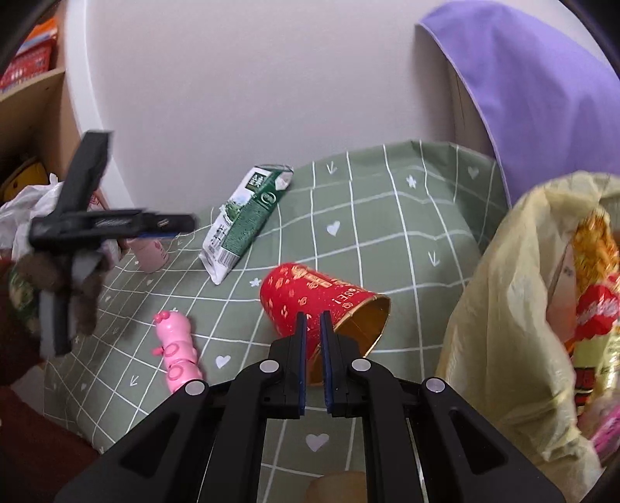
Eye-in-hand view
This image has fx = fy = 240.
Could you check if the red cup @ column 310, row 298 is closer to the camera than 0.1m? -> no
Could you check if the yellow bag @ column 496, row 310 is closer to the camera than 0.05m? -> no
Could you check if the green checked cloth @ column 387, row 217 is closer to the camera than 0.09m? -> no
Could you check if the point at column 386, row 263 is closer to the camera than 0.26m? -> yes
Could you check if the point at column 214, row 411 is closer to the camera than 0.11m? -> yes
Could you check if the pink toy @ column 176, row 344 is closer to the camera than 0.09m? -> no
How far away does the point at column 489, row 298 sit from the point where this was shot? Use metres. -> 0.085m
